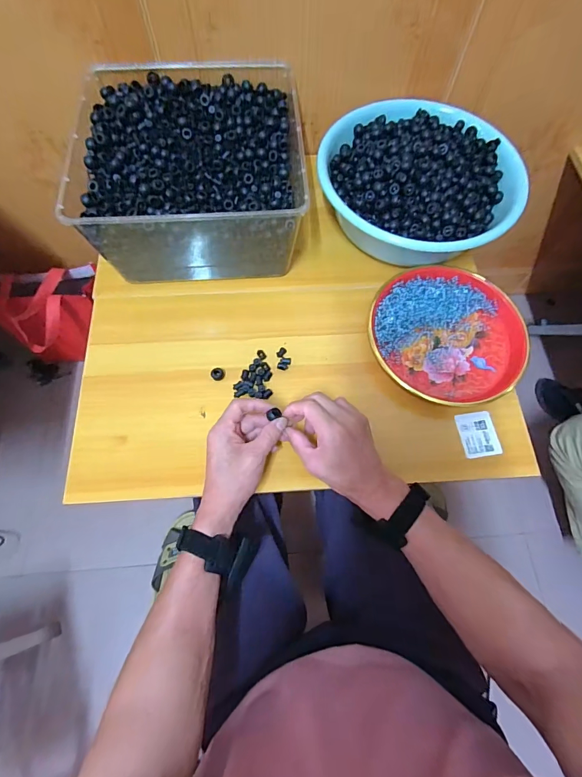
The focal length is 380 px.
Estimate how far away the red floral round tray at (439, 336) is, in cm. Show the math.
Opposite edges: (369, 335), (528, 335)
True size ≈ 23.0 cm
Size in pixels = 528 − 369 = 159 px
Depth = focal length × true size ÷ size in pixels = 380 × 23.0 ÷ 159 = 55.0 cm
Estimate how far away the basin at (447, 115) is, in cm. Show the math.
Opposite edges: (318, 182), (528, 182)
True size ≈ 32.7 cm
Size in pixels = 528 − 318 = 210 px
Depth = focal length × true size ÷ size in pixels = 380 × 32.7 ÷ 210 = 59.2 cm
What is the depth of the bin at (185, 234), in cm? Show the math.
Opposite edges: (57, 191), (309, 191)
True size ≈ 37.1 cm
Size in pixels = 309 − 57 = 252 px
Depth = focal length × true size ÷ size in pixels = 380 × 37.1 ÷ 252 = 55.9 cm
